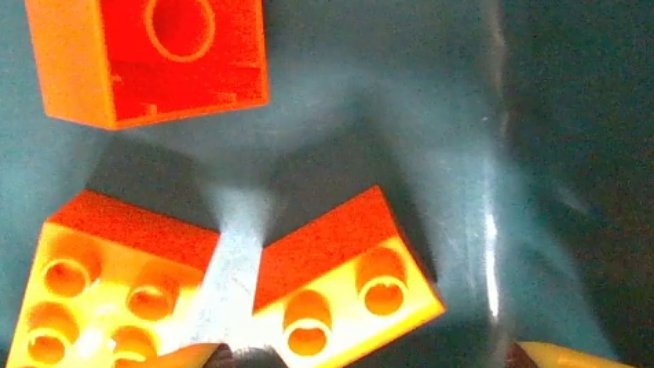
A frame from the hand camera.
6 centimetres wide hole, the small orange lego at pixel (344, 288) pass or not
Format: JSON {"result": true}
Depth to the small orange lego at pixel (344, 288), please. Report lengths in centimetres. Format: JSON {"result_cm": 10.1}
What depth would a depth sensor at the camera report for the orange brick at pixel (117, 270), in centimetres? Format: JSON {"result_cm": 10.4}
